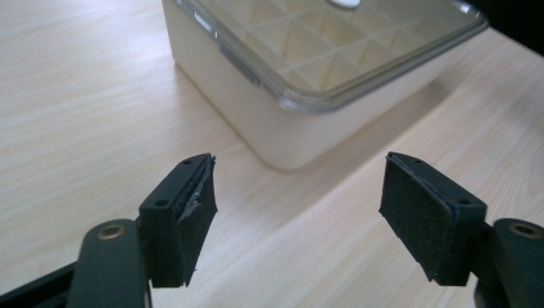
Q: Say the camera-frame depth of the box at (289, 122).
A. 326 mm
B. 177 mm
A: B
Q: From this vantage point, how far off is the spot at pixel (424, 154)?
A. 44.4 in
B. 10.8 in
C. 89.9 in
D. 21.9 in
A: B
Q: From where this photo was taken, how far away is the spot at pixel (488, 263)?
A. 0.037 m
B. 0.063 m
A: B
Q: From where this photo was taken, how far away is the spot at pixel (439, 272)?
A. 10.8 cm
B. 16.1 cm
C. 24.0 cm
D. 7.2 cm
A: D
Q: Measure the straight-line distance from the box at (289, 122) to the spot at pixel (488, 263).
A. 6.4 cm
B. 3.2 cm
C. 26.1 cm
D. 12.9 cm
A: D
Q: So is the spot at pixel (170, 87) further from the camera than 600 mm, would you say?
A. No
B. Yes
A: A
